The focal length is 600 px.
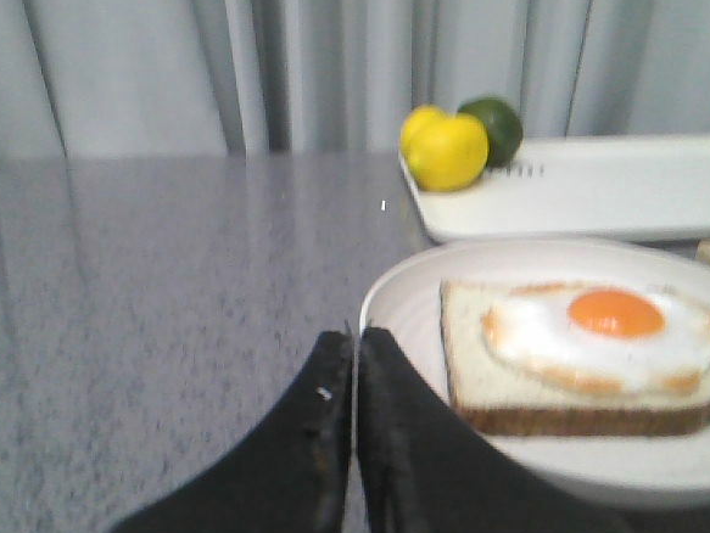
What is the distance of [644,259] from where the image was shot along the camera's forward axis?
34.2 centimetres

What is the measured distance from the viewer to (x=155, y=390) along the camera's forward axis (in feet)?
0.935

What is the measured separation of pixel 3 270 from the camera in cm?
41.6

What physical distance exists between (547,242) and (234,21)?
18.39 inches

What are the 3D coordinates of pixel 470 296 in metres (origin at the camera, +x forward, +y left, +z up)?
(0.324, -0.062, -0.016)

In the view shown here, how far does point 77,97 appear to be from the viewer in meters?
0.694

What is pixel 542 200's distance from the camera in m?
0.517

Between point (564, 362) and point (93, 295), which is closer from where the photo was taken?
point (564, 362)

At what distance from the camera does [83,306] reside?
1.198ft

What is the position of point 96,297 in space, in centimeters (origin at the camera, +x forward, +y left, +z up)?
(37.5, 16.1, -1.9)

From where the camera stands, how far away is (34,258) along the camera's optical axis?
0.435 metres

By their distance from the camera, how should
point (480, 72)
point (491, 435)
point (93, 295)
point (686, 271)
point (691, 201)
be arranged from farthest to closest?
1. point (480, 72)
2. point (691, 201)
3. point (93, 295)
4. point (686, 271)
5. point (491, 435)

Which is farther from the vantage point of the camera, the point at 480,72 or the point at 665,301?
the point at 480,72

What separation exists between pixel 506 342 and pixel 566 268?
0.354 feet

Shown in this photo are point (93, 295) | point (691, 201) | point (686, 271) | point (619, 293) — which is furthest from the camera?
point (691, 201)

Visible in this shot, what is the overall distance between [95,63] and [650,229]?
23.68 inches

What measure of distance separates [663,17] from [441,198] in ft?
1.400

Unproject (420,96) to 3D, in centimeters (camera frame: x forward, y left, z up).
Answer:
(71.5, -8.0, 20.6)

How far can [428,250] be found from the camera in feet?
1.418

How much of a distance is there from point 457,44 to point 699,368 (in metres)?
0.521

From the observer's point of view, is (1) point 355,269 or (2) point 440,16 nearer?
(1) point 355,269

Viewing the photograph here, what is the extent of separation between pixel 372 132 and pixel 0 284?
44.7 centimetres

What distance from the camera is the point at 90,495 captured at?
228 mm
